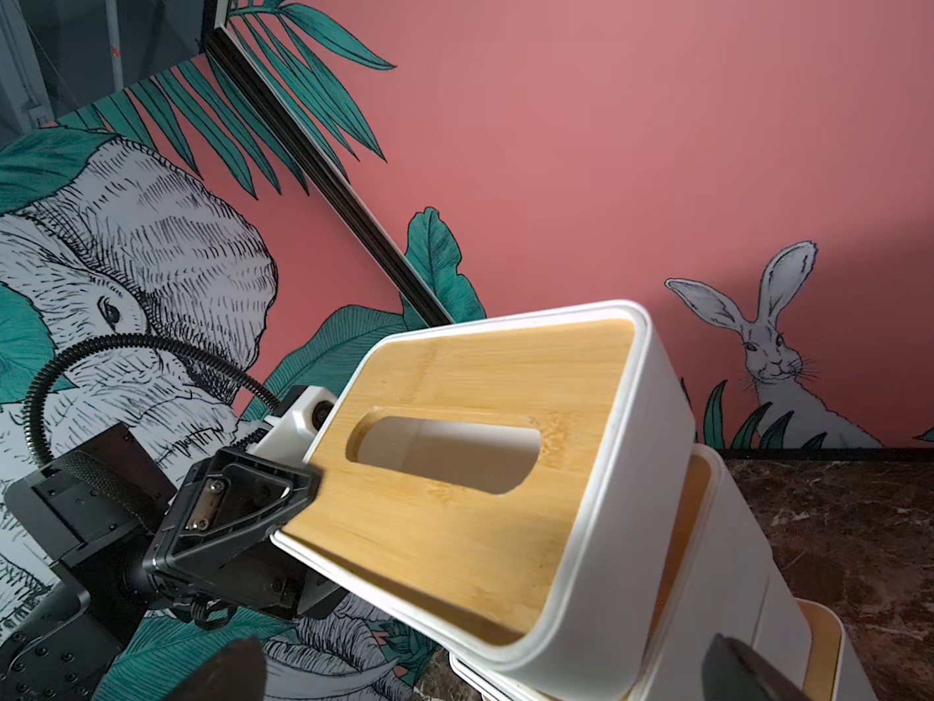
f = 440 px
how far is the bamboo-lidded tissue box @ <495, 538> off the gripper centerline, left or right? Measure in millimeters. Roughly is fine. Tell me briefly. 5 millimetres right to line up with the bamboo-lidded tissue box @ <495, 538>.
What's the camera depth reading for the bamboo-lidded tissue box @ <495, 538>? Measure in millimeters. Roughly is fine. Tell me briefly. Around 145 millimetres.
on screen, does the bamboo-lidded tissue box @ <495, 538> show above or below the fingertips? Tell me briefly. In the camera image, the bamboo-lidded tissue box @ <495, 538> is above the fingertips.
